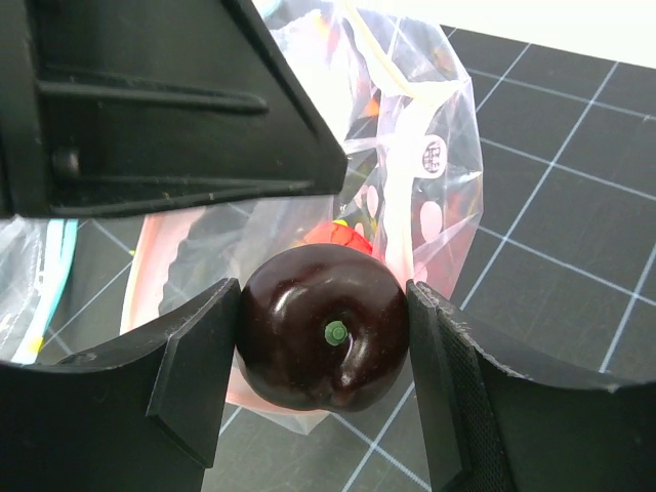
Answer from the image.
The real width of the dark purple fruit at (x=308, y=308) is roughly 0.06 metres.
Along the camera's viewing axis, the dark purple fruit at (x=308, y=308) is 0.12 metres out.
